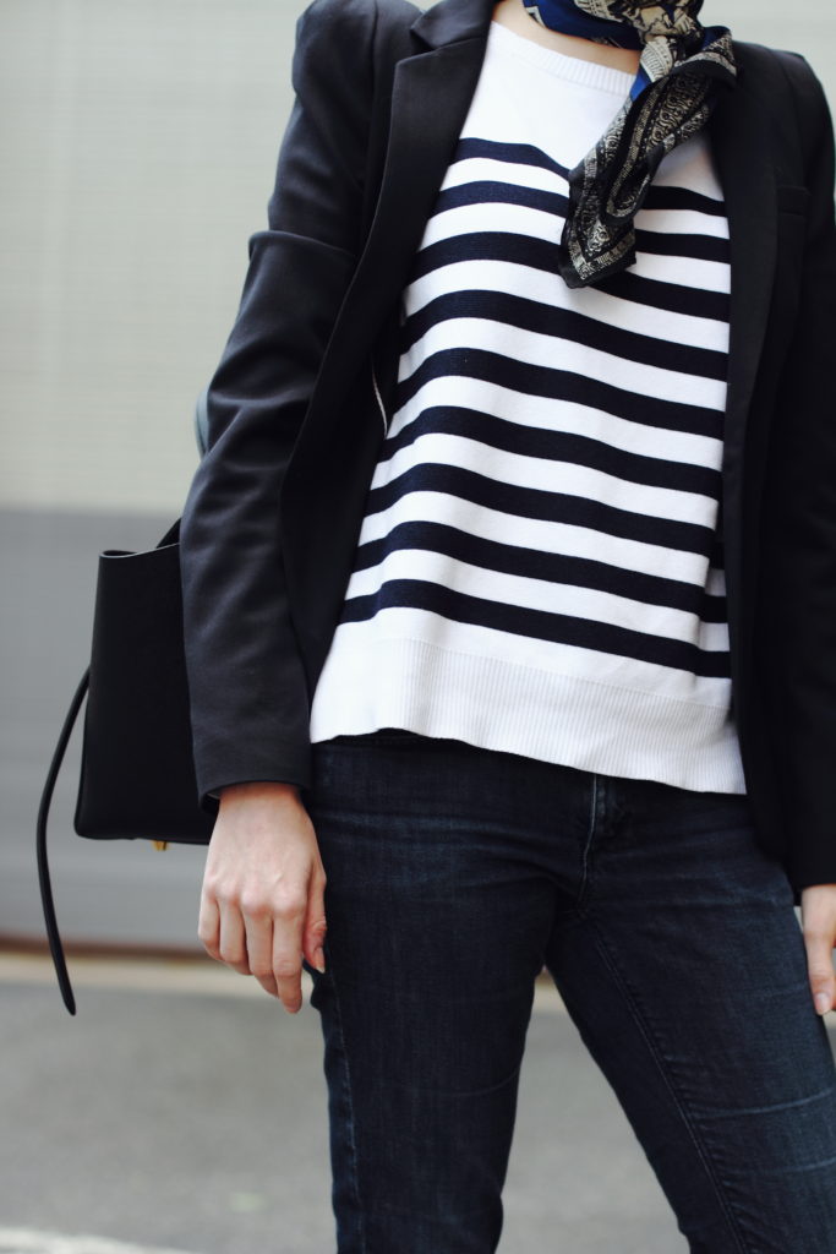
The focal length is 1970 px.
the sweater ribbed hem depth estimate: 1.37 m
